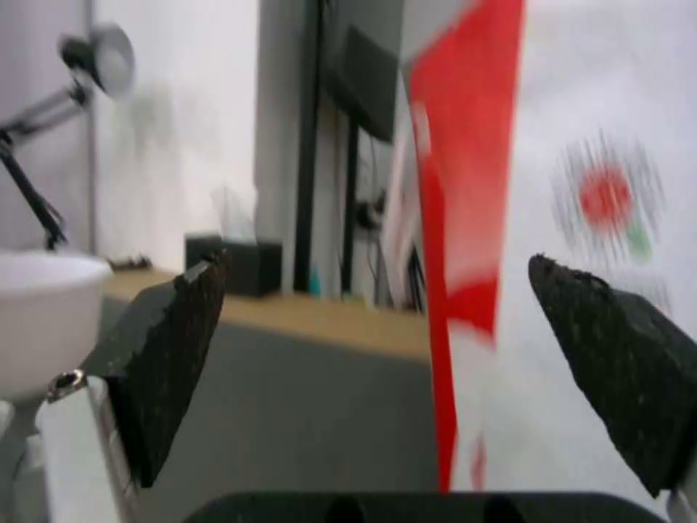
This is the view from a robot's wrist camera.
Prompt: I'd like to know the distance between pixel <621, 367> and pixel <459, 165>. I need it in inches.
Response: Just about 6 in.

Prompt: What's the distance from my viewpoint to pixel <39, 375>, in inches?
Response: Estimated at 15 in.

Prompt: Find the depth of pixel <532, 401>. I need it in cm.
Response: Approximately 19 cm.

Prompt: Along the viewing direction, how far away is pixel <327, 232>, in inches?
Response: Estimated at 55 in.

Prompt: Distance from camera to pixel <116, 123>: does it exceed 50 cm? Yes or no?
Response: yes

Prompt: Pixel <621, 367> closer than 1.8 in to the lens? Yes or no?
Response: no

